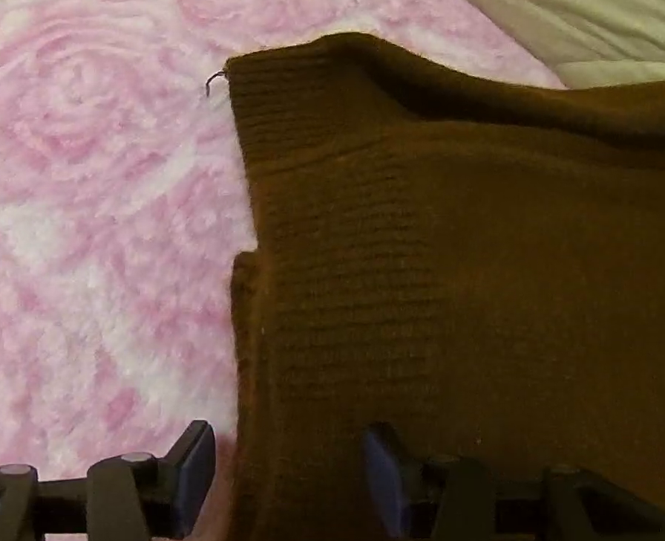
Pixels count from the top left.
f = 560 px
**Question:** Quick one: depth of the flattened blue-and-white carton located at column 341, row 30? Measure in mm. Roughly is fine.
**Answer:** No flattened blue-and-white carton in view, so I can't say.

